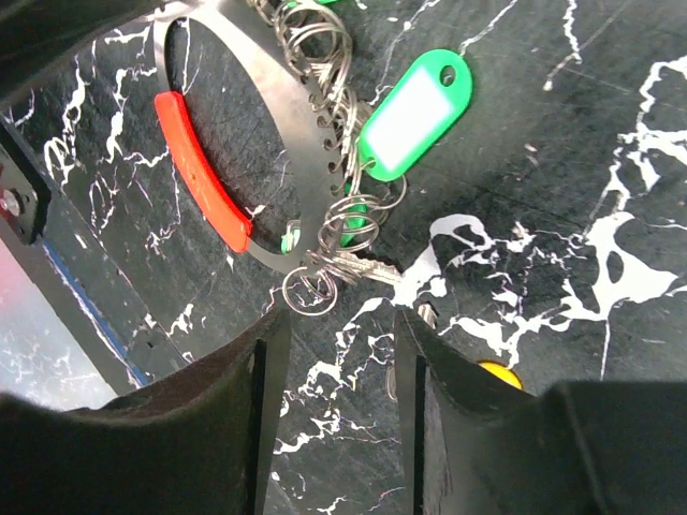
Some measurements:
Estimate the camera's range to the surface at (553, 145).
1) 4.2 centimetres
2) 13.2 centimetres
3) 2.4 centimetres
4) 7.4 centimetres
Answer: 2
Give me the range from the camera to the surface at (344, 71).
1) 15.8 centimetres
2) 7.3 centimetres
Answer: 1
What is the distance between the surface at (209, 415) and the surface at (278, 350), measured point to point?
1) 9.6 centimetres
2) 6.0 centimetres
Answer: 2
Is it the case that the surface at (307, 197) lies farther from the camera than the surface at (278, 350)?
1) Yes
2) No
Answer: 1
Could you work out the distance between the surface at (553, 145) and the surface at (528, 155)? Answer in centimetres.
Answer: 0.7 centimetres
